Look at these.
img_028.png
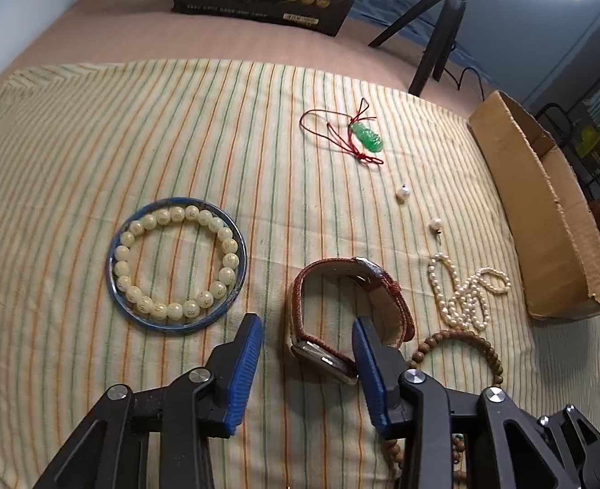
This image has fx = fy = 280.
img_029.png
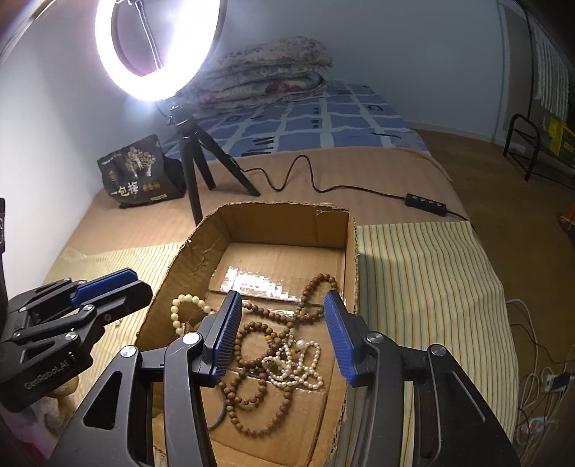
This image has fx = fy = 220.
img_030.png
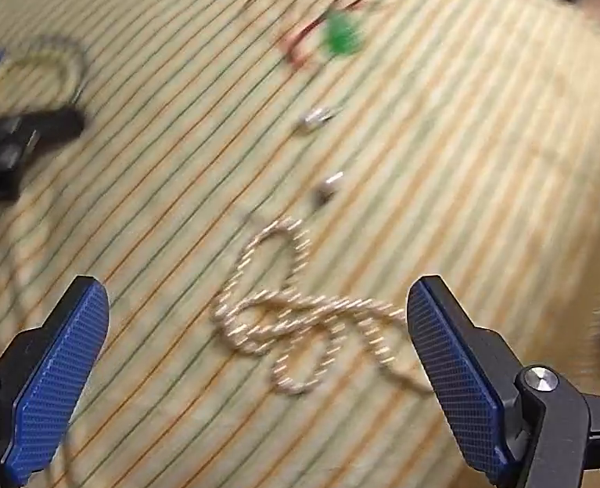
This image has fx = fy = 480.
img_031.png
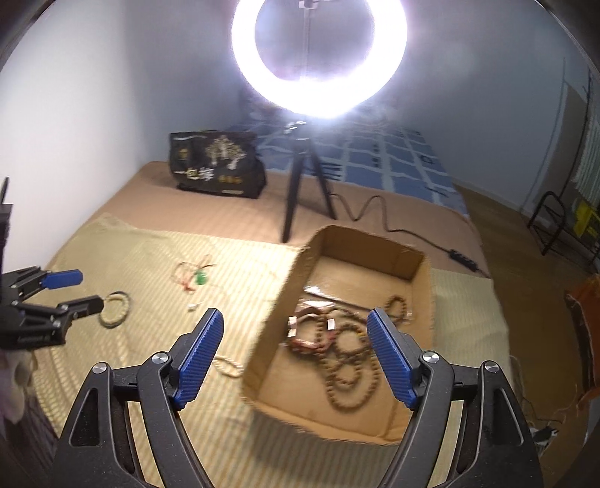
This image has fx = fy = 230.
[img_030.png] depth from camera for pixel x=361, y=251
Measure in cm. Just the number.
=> 18
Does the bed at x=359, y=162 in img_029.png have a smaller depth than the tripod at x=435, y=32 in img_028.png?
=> no
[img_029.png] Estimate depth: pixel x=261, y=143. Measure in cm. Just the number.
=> 57
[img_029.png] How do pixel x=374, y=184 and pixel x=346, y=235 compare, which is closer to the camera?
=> pixel x=346, y=235
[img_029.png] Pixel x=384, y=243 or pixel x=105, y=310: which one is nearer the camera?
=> pixel x=105, y=310
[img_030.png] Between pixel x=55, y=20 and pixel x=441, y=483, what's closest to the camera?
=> pixel x=441, y=483
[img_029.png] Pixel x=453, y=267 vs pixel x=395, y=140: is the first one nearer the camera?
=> yes
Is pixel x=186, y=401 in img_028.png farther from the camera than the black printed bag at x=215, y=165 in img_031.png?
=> no
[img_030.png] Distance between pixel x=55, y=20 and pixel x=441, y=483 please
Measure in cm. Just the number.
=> 29
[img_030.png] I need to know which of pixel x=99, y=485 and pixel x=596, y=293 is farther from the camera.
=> pixel x=99, y=485
